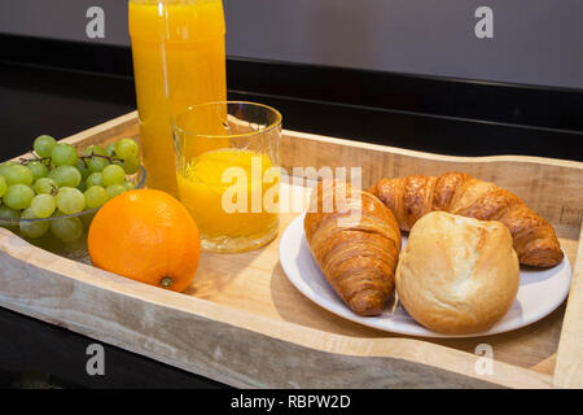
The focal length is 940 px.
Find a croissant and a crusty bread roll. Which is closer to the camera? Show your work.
Croissant: pixel (472, 206), depth ≈ 69.2 cm
Crusty bread roll: pixel (457, 272), depth ≈ 59.3 cm
Compare the depths: 59.3 < 69.2
Closer to the camera: crusty bread roll
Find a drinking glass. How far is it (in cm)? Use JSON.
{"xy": [229, 171], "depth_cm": 71.5}
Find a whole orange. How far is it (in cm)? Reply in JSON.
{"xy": [145, 239], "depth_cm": 63.7}
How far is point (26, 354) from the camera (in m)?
0.630
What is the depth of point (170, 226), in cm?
64.4
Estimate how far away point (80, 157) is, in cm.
74.0
